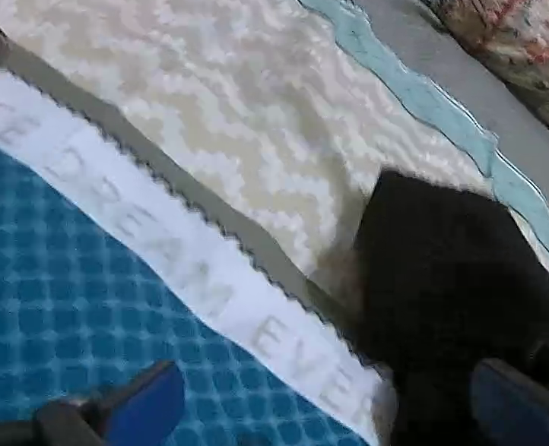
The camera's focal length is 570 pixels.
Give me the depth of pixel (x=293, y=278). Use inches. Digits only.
9.6
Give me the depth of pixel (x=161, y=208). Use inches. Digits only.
8.9
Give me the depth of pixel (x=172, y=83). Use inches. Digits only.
11.1
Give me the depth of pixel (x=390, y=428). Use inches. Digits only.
8.7
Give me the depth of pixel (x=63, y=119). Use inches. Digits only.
8.9
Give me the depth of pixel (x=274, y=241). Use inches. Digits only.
9.9
